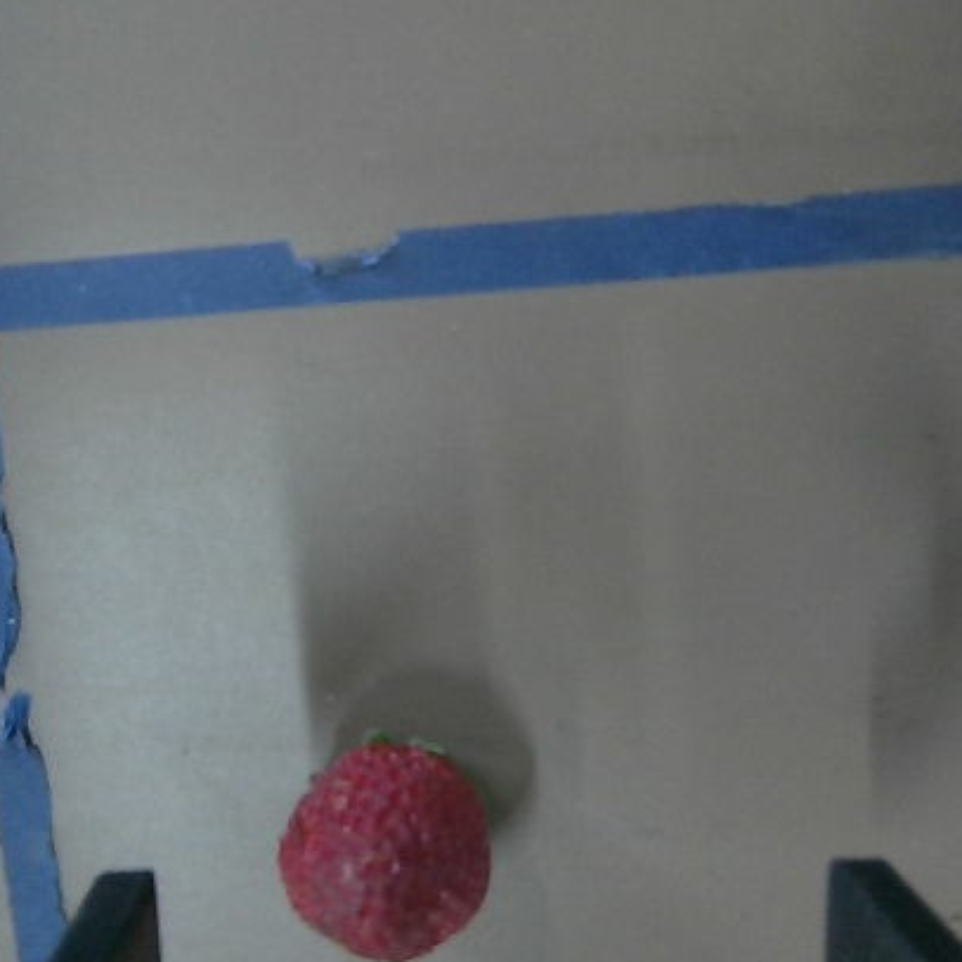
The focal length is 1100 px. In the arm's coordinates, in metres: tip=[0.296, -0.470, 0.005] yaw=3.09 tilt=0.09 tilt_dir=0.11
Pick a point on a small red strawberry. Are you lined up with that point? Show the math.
Small red strawberry: pixel (386, 840)
Spot straight below the gripper: (486, 890)
Offset right in the picture ≈ -0.014 m
Offset up in the picture ≈ 0.010 m
Picture right, in the arm's axes = (cos(yaw), sin(yaw)) = (cos(3.09), sin(3.09)) = (-0.999, 0.052)
Picture up, in the arm's axes = (-sin(yaw), cos(yaw)) = (-0.052, -0.999)
Move = offset right * picture right + offset up * picture up = -0.014 * (-0.999, 0.052) + 0.010 * (-0.052, -0.999) = (0.013, -0.011) m
New position = tip + move = (0.296, -0.470) + (0.013, -0.011) = (0.309, -0.481) m
Distance to move = sqrt(0.013^2 + (-0.011)^2) = 0.017 m
Lined up (within 0.02 m)? 0.017 < 0.02, so yes
